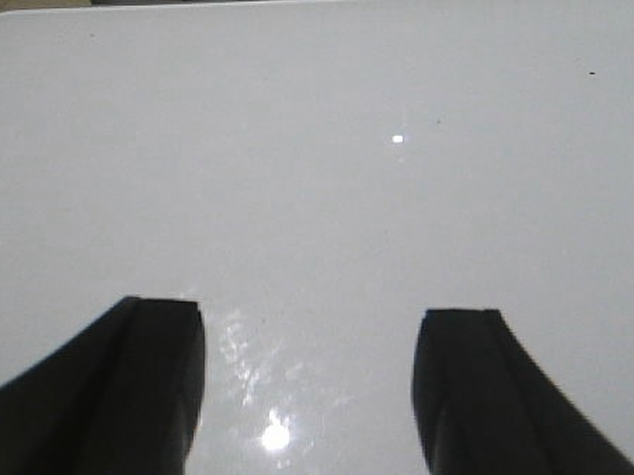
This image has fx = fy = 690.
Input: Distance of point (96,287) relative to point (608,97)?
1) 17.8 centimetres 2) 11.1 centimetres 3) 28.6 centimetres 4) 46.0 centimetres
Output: 4)
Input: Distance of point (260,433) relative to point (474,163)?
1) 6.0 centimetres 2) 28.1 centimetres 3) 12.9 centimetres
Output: 2)
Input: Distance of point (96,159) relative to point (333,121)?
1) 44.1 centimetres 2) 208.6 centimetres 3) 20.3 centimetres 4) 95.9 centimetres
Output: 3)
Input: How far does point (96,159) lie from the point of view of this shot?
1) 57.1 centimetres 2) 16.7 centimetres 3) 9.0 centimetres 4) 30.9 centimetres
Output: 1)
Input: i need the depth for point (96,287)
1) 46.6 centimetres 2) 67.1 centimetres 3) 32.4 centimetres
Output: 1)
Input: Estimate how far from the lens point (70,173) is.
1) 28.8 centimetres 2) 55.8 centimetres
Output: 2)
